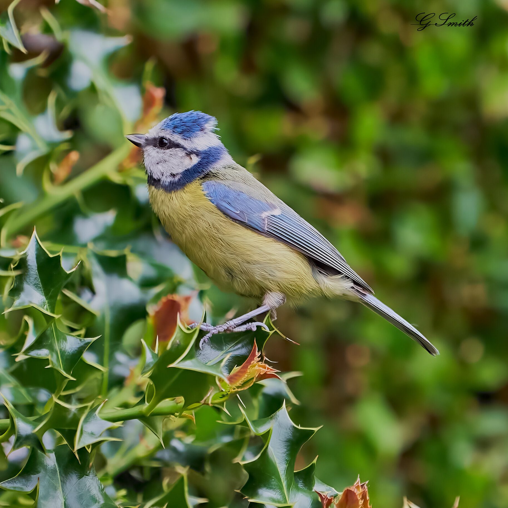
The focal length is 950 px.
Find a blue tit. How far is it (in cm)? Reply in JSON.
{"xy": [242, 227], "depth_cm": 28.4}
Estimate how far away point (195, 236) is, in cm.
27.8
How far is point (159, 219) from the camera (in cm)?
28.6
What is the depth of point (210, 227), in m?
0.279
